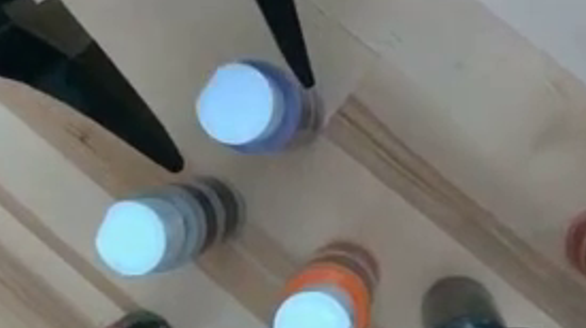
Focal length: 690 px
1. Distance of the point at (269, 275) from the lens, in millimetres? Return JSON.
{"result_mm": 334}
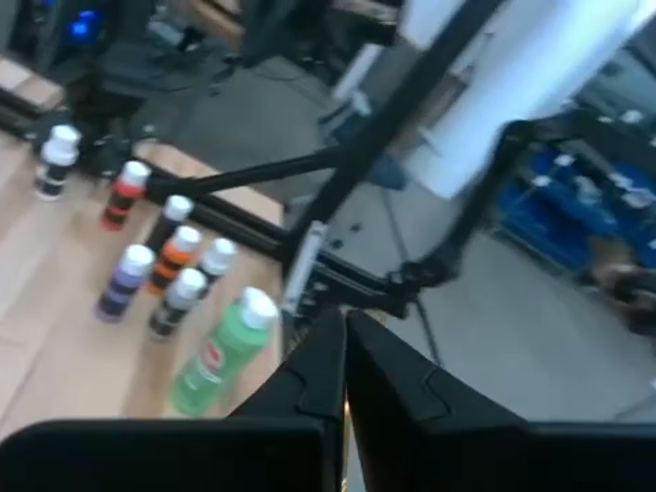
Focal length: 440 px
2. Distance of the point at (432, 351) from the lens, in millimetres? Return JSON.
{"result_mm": 2535}
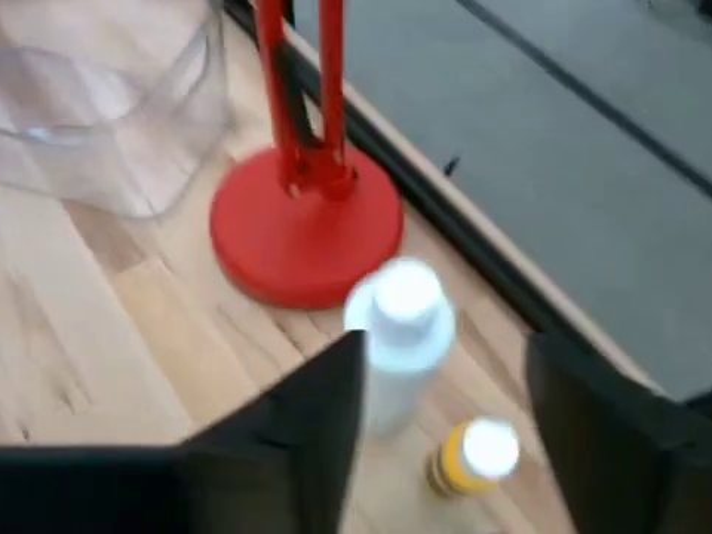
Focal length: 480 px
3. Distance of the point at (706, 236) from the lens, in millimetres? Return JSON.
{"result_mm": 1469}
